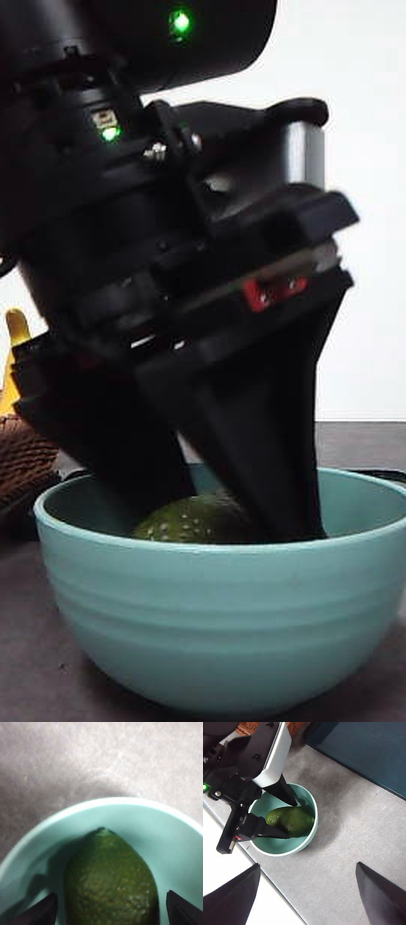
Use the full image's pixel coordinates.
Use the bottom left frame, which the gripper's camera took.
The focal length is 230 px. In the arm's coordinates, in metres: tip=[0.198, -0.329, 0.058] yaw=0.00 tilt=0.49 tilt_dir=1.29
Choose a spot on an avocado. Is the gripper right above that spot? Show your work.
Avocado: pixel (111, 896)
Where the gripper would land: (114, 898)
Error right in the picture ≈ -0.004 m
Error up in the picture ≈ 0.003 m
Picture right, in the arm's axes = (cos(yaw), sin(yaw)) = (cos(0.00), sin(0.00)) = (1.000, 0.000)
Picture up, in the arm's axes = (-sin(yaw), cos(yaw)) = (0.000, 1.000)
Move = error right · picture right + error up · picture up = -0.004 · (1.000, 0.000) + 0.003 · (0.000, 1.000) = (-0.004, 0.003) m
New position = tip + move = (0.198, -0.329) + (-0.004, 0.003) = (0.194, -0.326) m
Length of the move = √((-0.004)² + 0.003²) = 0.005 m
Lined up (within 0.02 m)? 0.005 < 0.02, so yes
